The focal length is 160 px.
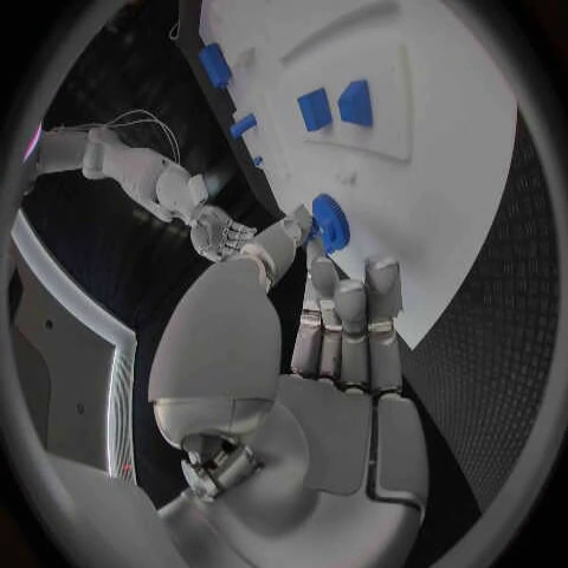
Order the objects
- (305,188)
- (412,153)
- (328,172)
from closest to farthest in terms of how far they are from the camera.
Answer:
1. (412,153)
2. (328,172)
3. (305,188)

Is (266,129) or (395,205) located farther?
(266,129)

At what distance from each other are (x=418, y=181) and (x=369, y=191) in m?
0.046

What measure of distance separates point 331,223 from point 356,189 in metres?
0.048

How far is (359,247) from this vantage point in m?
0.178

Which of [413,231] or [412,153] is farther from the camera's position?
[413,231]

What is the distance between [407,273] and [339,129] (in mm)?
112

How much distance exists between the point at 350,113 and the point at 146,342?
1.737 m

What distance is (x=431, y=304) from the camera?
0.108 meters

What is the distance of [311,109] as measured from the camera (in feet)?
0.271

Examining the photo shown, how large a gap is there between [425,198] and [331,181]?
3.94 inches

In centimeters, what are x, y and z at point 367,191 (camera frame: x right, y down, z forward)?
(6.7, -6.3, 11.6)

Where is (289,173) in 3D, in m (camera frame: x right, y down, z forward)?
(0.003, -0.139, 0.228)

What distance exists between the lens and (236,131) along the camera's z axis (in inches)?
7.05

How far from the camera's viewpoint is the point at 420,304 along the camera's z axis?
121 millimetres

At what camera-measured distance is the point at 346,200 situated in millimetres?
150

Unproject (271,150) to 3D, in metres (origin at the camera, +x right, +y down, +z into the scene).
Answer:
(-0.024, -0.164, 0.214)

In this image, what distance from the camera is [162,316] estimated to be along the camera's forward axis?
1.245 m

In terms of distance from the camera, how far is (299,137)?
147 mm

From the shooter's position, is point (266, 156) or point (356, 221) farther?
point (266, 156)

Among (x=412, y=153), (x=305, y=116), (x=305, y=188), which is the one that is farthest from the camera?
(x=305, y=188)

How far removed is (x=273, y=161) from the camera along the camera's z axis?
231mm

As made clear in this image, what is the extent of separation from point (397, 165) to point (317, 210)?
0.369ft
